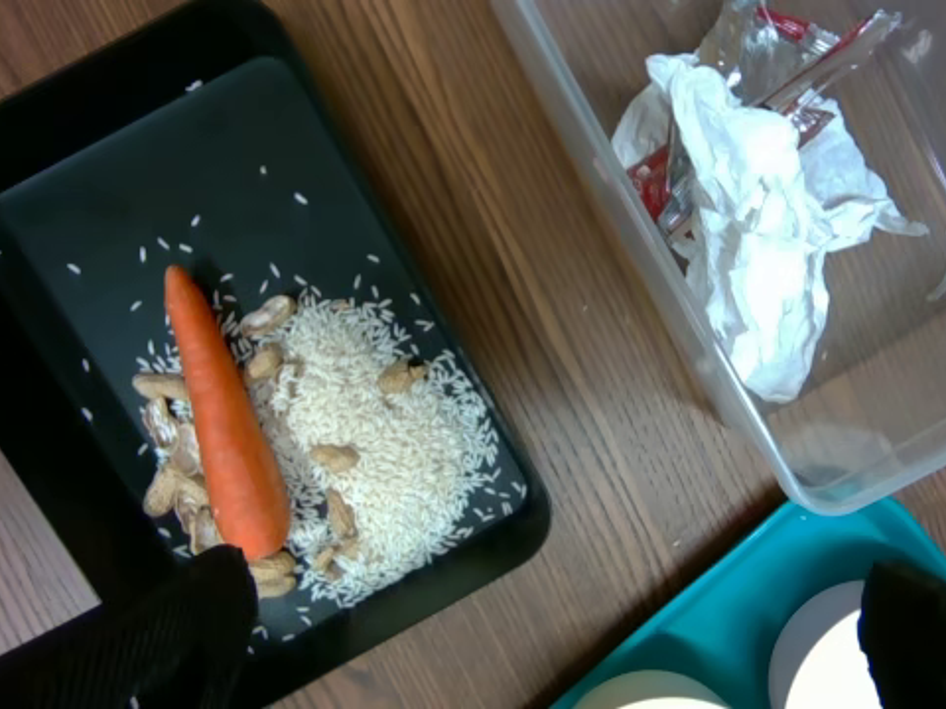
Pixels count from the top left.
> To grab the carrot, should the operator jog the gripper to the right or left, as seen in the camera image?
left
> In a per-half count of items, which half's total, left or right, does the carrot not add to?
right
